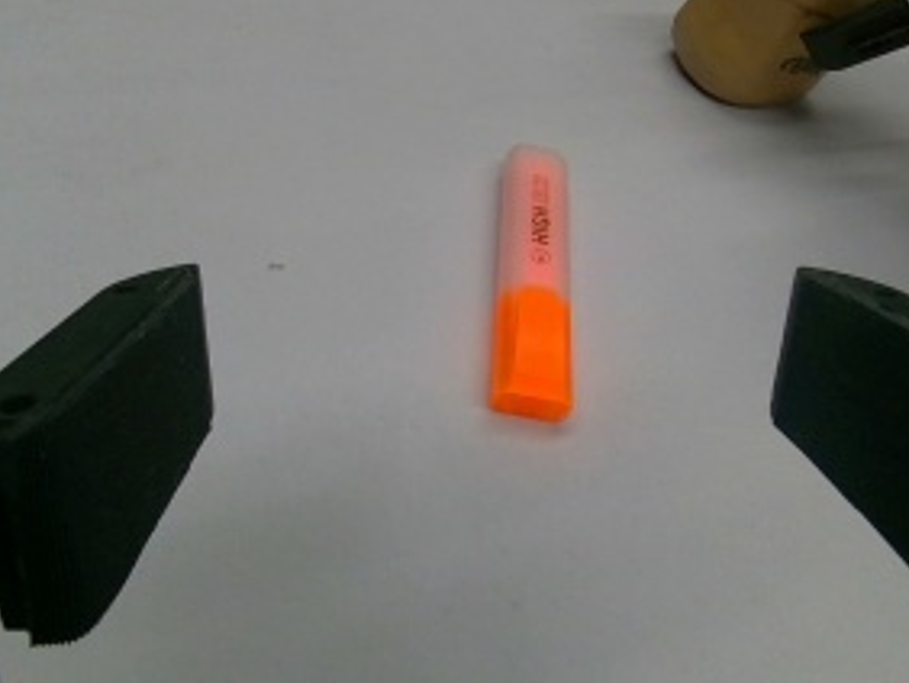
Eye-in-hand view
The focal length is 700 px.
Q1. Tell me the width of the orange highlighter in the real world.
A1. about 2.4 centimetres

